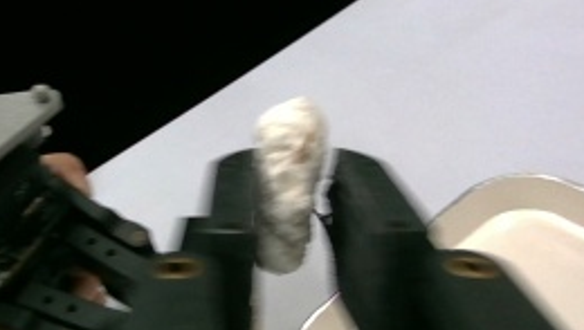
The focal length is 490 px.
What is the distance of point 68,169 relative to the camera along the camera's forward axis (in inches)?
8.22

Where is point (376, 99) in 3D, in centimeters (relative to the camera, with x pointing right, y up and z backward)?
(6.4, 5.0, -38.5)

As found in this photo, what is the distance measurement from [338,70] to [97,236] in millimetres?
307

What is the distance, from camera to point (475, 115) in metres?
0.322

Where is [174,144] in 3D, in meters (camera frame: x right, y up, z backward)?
(-0.116, 0.020, -0.471)

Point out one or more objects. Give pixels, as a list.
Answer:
- cotton (288,185)

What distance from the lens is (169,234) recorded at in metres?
0.355

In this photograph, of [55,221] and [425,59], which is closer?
[55,221]

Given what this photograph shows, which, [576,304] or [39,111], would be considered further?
[576,304]

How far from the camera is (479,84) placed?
34.5 cm

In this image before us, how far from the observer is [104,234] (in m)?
0.193

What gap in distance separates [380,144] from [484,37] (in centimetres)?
13.3

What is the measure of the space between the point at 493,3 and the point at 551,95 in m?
0.154

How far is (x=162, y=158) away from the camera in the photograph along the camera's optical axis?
1.504ft

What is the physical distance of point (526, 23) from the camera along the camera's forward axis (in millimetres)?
379

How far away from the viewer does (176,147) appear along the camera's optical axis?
0.463 m

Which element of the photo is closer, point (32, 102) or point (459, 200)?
point (32, 102)

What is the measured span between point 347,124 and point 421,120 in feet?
0.189
